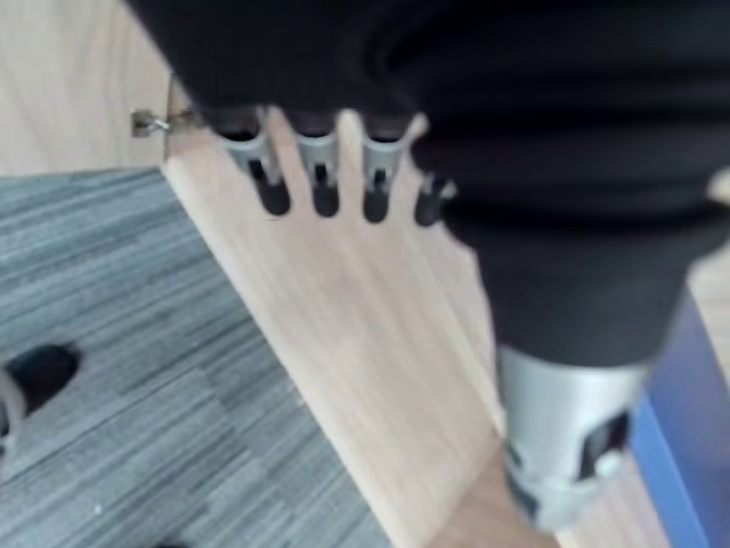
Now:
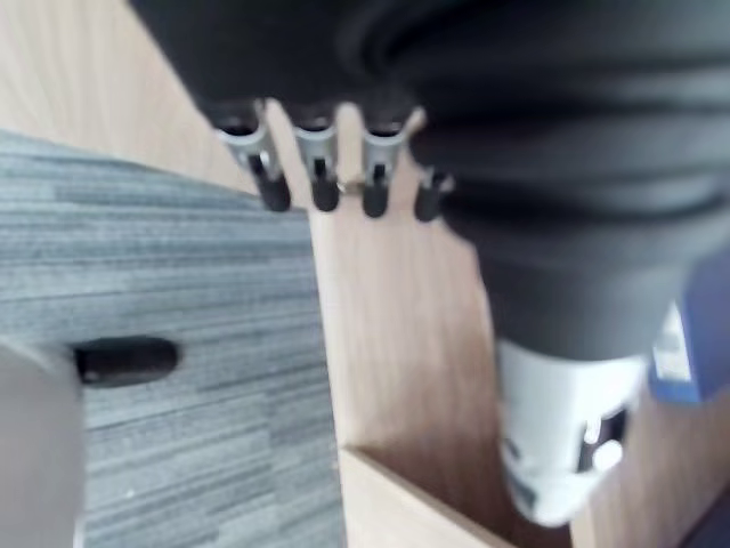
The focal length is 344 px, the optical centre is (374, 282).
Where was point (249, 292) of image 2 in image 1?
[131, 279]
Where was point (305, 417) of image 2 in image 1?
[251, 373]
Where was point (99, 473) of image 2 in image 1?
[55, 505]
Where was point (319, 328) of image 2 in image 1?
[229, 286]
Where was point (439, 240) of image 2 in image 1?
hidden
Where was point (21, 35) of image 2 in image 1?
out of view
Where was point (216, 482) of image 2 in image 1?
[184, 464]
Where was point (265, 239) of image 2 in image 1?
[122, 217]
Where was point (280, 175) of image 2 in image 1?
on the gripper
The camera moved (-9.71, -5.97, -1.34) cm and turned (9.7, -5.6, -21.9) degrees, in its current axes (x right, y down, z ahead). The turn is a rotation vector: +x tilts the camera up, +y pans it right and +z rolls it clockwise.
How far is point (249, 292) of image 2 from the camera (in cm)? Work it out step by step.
In image 1: (131, 279)
Lens distortion: small
With the camera's turn undone = (131, 279) rotated by (-9.7, 5.6, 21.9) degrees = (186, 256)
Disparity in x = 186 - 249 = -63 px
Pixels from centre = 186 - 374 = -188 px
Depth = (focal length * move right - pixels from centre * move ahead) / disparity = (344 * (-9.71) - (-188) * (-1.34)) / (-63) = (-3340.24 - 251.92) / (-63) = -3592.16 / (-63) = 57.0 cm
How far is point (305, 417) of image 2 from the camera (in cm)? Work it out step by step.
In image 1: (251, 373)
Lens distortion: small
With the camera's turn undone = (251, 373) rotated by (-9.7, 5.6, 21.9) degrees = (246, 385)
Disparity in x = 246 - 305 = -59 px
Pixels from centre = 246 - 374 = -128 px
Depth = (focal length * move right - pixels from centre * move ahead) / disparity = (344 * (-9.71) - (-128) * (-1.34)) / (-59) = (-3340.24 - 171.52) / (-59) = -3511.76 / (-59) = 59.5 cm
